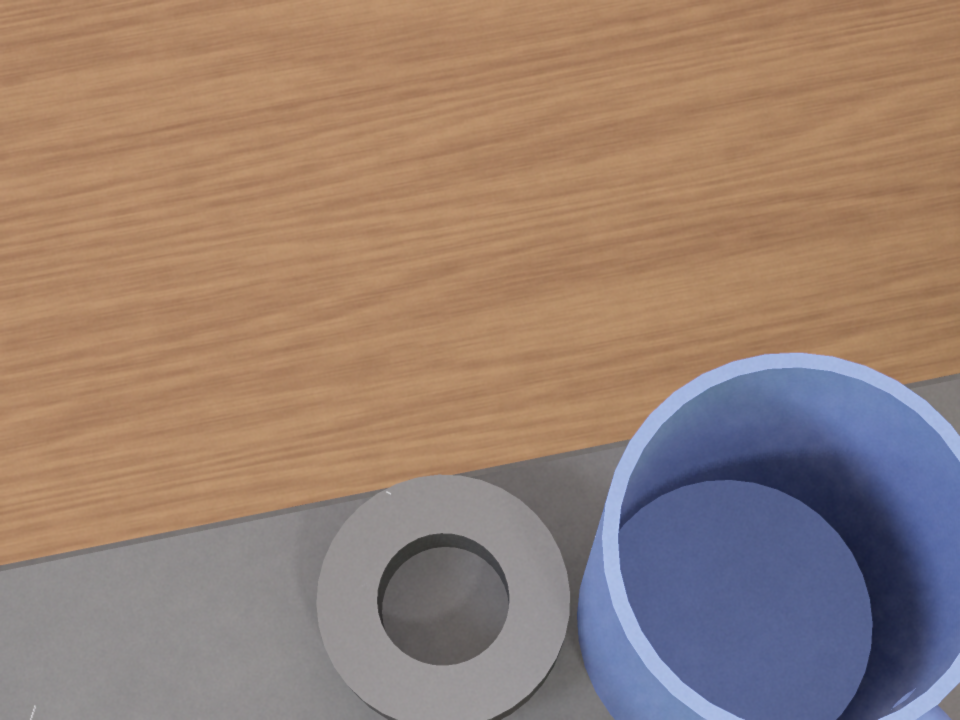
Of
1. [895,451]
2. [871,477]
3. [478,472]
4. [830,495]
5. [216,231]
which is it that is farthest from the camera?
[216,231]

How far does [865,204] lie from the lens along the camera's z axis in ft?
4.231

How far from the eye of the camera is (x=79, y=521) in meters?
1.226

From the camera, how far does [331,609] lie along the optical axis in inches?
16.02

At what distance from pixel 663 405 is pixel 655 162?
3.247 ft

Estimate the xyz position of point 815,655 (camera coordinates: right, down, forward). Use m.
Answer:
(0.083, 0.073, 0.417)

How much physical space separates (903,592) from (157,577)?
18.4 centimetres

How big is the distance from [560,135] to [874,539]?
36.74 inches

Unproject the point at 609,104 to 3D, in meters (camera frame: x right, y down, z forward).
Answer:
(0.101, -0.199, 1.315)

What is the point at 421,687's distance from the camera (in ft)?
1.317

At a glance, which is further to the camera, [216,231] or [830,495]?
[216,231]

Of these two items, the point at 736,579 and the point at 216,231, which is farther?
the point at 216,231

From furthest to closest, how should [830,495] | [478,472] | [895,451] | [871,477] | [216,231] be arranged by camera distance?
[216,231], [478,472], [830,495], [871,477], [895,451]

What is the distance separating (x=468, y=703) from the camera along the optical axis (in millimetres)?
400

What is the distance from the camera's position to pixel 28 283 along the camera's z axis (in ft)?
4.194

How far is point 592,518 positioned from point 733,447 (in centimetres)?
5.2

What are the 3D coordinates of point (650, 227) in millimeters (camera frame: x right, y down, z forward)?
(130, -101, 1286)

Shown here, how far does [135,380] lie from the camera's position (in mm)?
1256

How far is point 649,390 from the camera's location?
4.100ft

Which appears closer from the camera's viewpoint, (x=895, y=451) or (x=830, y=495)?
(x=895, y=451)

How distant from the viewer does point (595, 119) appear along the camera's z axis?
4.304 feet

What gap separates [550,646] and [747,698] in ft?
0.171

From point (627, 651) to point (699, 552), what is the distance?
4.01 inches
